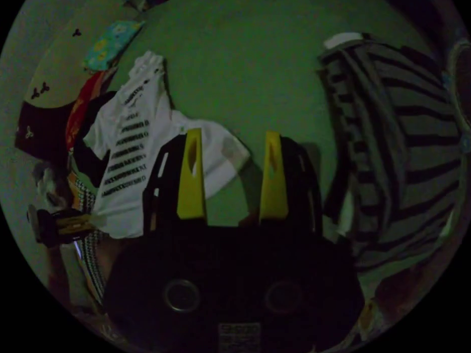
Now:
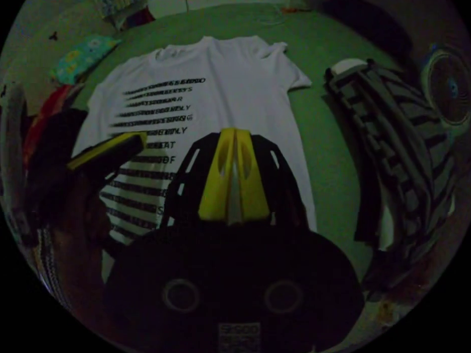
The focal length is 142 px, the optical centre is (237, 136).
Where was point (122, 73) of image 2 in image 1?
[150, 54]
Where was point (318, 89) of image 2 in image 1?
[317, 63]
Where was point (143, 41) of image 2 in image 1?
[166, 19]
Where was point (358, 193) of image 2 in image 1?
[331, 167]
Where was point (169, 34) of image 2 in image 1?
[189, 10]
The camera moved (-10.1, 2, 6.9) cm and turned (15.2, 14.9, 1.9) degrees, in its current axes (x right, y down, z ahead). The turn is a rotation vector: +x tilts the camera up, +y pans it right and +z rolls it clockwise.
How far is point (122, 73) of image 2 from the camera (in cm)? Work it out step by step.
In image 1: (150, 54)
Lens distortion: too large to triangulate
Estimated depth: about 46.1 cm
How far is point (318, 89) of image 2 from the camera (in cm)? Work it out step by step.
In image 1: (317, 63)
Lens distortion: too large to triangulate
Estimated depth: about 33.4 cm
